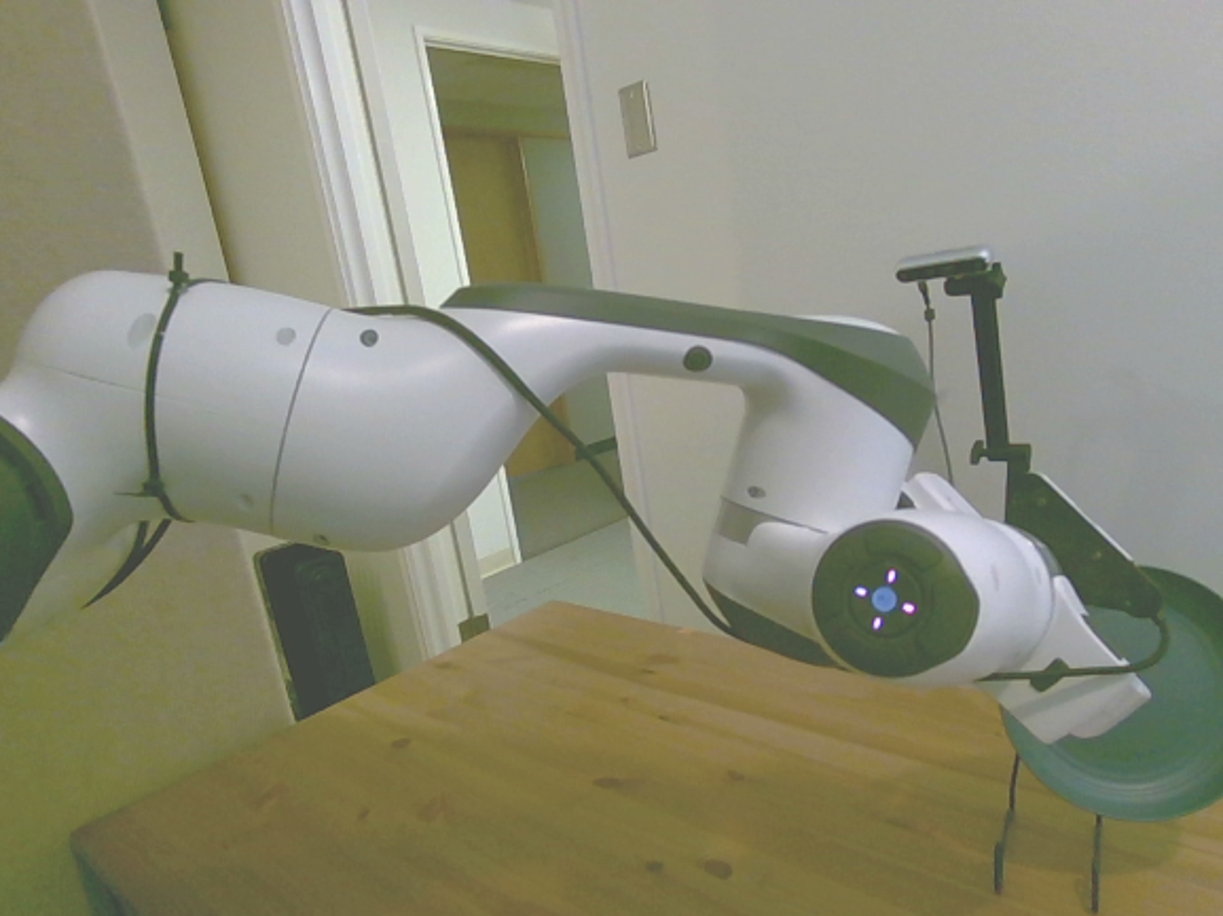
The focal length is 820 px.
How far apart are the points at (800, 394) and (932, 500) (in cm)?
15.6
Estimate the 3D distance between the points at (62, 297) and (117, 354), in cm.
3.4
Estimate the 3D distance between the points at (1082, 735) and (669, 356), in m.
0.317
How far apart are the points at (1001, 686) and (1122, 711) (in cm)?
7.0
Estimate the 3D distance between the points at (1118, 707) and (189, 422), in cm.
48.0
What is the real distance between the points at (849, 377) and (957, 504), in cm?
18.1
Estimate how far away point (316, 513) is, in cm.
35.2
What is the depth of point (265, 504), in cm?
34.4
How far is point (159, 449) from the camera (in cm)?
32.5
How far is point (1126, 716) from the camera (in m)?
0.464
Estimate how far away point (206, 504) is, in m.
0.344
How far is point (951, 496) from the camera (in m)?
0.554
